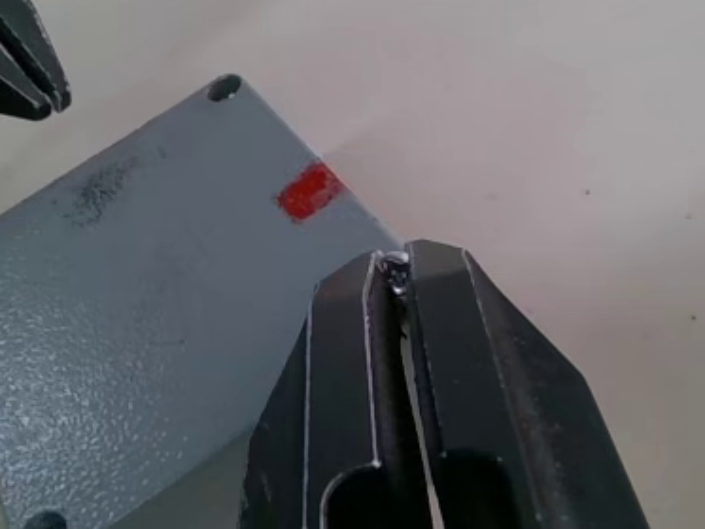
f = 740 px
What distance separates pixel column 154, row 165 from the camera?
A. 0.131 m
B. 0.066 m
A.
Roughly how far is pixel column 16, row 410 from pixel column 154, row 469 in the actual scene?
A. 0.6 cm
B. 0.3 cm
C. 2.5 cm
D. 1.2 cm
C.
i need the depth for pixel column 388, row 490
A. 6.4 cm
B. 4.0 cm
A.
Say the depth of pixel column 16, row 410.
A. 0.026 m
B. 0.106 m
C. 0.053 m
B.
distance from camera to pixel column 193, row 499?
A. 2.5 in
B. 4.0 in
B.
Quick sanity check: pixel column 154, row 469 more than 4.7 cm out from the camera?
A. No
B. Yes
B.
